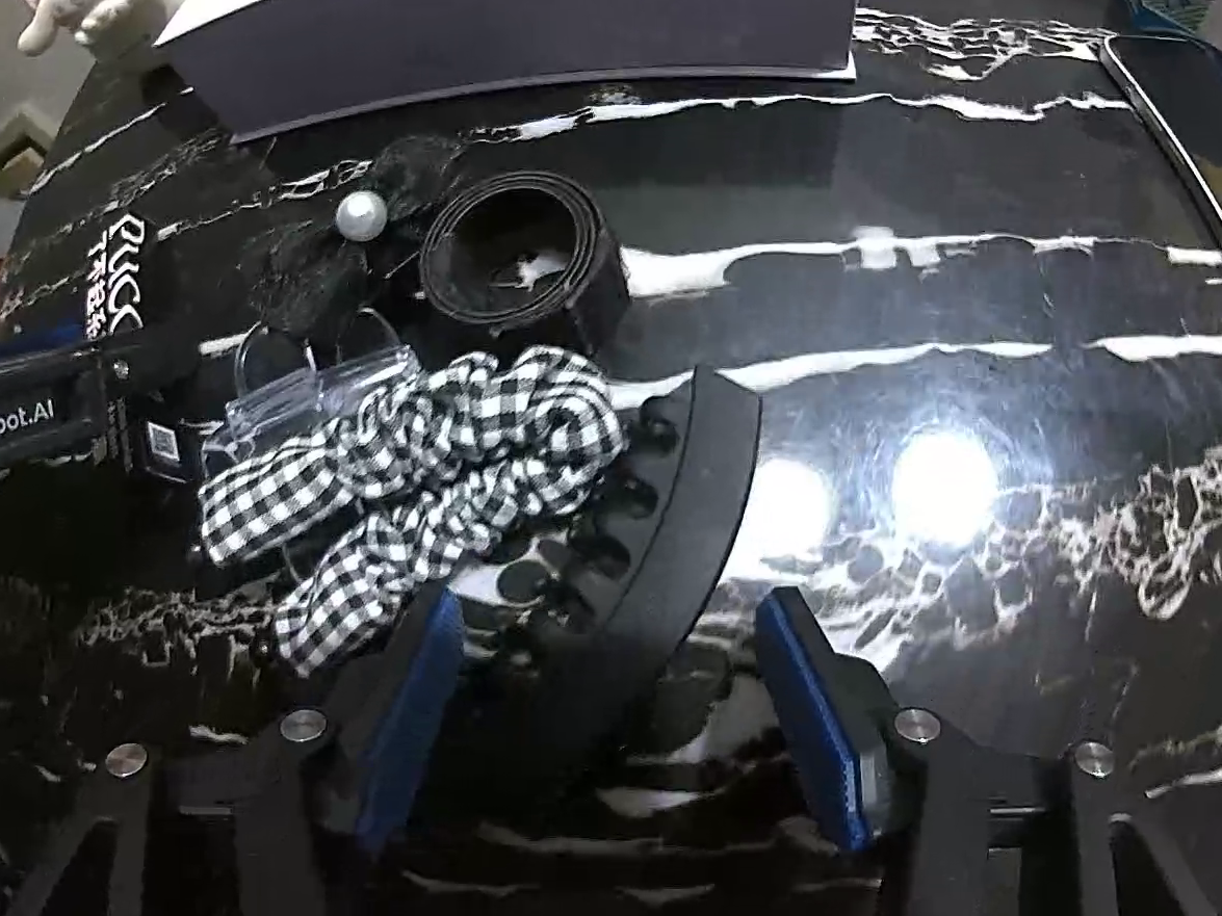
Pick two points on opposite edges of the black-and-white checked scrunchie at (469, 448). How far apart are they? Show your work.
Actual span ≈ 3.9 cm
Edges: (368, 398), (459, 561)
Span in the image = √((459 - 368)² + (561 - 398)²) = 187 px
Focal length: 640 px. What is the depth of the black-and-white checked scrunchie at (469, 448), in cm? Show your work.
Distance = focal length × actual span / span in the image = 640 × 3.9 / 187 = 13.3 cm
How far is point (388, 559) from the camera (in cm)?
12.6
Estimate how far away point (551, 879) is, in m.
0.12
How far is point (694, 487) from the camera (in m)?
0.12
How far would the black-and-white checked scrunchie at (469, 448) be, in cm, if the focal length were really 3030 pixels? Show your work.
Distance = focal length × actual span / span in the image = 3030 × 3.9 / 187 = 63.2 cm
